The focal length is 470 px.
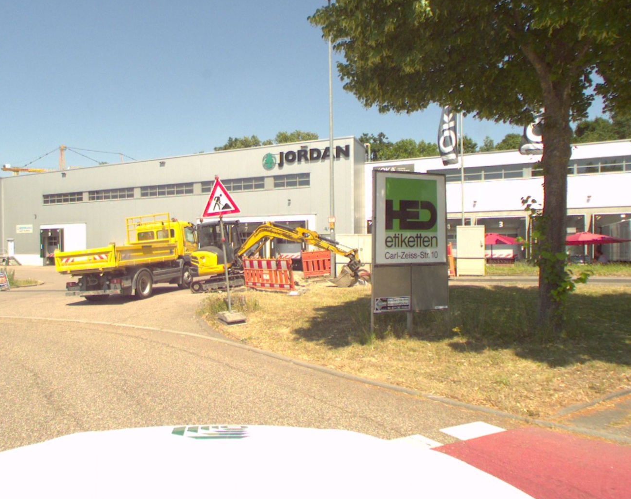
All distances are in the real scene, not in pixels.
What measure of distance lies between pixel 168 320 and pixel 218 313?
1680 mm

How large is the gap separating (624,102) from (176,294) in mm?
12451

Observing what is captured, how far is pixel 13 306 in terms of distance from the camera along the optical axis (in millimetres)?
14980

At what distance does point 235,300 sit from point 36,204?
52.4m

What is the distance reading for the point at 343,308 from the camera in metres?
10.4

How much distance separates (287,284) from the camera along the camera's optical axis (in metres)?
14.0

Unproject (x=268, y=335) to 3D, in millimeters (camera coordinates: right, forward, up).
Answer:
(-861, 8170, -1463)

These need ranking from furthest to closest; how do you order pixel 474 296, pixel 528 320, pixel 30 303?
pixel 30 303 > pixel 474 296 > pixel 528 320

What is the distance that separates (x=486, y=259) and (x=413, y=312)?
8157 mm

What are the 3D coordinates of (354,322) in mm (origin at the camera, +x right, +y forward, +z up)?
(578, 8567, -1246)

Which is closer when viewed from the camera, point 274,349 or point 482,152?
point 274,349

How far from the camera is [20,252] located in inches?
2053

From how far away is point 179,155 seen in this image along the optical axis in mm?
45558

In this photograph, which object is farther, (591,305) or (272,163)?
(272,163)

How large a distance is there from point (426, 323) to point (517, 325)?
4.14ft

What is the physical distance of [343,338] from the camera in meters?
7.46

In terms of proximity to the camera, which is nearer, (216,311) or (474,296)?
(216,311)

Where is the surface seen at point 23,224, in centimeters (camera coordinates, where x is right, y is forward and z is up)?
(-3616, 5190, 307)

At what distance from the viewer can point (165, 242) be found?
16.6 m

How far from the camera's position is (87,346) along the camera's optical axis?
7.33 meters

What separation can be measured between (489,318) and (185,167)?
41.9 meters

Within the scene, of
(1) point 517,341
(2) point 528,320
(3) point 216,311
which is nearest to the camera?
(1) point 517,341

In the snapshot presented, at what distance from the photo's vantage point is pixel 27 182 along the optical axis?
51526 millimetres
